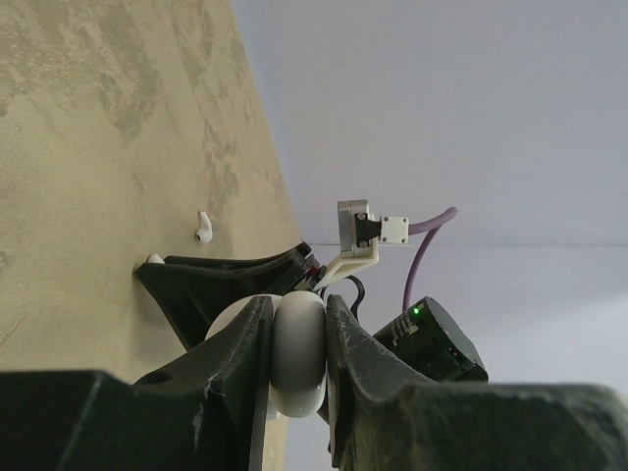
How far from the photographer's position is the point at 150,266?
275 mm

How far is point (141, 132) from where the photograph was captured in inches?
11.37

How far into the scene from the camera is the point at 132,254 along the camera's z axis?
0.919ft

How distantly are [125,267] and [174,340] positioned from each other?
0.101m

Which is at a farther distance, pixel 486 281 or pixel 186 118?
pixel 486 281

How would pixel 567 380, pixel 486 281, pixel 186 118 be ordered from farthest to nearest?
pixel 486 281, pixel 567 380, pixel 186 118

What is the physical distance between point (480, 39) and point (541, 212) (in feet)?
1.676

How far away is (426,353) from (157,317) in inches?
8.46

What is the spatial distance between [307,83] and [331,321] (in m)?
0.567

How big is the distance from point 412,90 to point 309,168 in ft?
0.868

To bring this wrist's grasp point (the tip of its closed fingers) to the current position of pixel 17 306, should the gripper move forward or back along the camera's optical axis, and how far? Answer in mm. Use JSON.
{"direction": "forward", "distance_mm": 38}

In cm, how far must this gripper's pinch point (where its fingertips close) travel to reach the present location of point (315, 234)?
88.1

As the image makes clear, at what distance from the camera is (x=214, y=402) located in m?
0.062

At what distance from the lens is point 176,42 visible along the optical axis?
34.0 centimetres

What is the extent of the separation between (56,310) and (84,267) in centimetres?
3.1

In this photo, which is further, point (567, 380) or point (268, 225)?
point (567, 380)

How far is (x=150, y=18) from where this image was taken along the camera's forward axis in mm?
298

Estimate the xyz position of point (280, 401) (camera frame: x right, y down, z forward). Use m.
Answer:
(-0.013, 0.056, 0.130)

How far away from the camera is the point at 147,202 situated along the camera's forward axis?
0.979 ft

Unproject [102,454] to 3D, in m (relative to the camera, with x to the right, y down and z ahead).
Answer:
(-0.021, 0.020, 0.036)

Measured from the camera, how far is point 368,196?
2.854 ft

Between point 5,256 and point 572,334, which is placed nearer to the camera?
point 5,256

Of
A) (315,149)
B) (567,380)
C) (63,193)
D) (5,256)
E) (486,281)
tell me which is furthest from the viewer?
(486,281)

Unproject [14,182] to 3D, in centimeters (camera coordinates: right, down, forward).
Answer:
(-14.9, -2.8, 18.4)

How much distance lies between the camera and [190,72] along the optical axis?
368 millimetres

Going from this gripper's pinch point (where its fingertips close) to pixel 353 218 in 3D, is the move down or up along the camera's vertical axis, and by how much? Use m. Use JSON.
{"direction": "up", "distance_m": 0.039}

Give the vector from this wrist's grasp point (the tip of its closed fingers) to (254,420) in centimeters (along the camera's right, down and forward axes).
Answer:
(-0.9, 2.2, -4.9)
